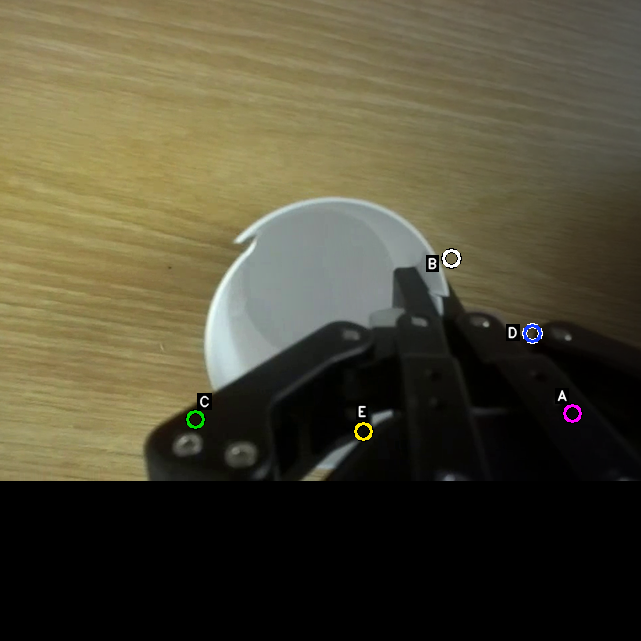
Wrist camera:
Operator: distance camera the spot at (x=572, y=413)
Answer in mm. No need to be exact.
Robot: 85 mm
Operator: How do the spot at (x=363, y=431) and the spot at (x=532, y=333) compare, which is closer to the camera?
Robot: the spot at (x=363, y=431)
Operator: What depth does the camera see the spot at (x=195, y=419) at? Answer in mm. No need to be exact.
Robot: 92 mm
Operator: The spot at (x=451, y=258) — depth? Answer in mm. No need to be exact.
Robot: 219 mm
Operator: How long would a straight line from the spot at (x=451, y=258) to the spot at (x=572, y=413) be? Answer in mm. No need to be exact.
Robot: 136 mm
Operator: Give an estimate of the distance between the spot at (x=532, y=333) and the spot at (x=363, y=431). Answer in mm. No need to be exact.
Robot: 140 mm
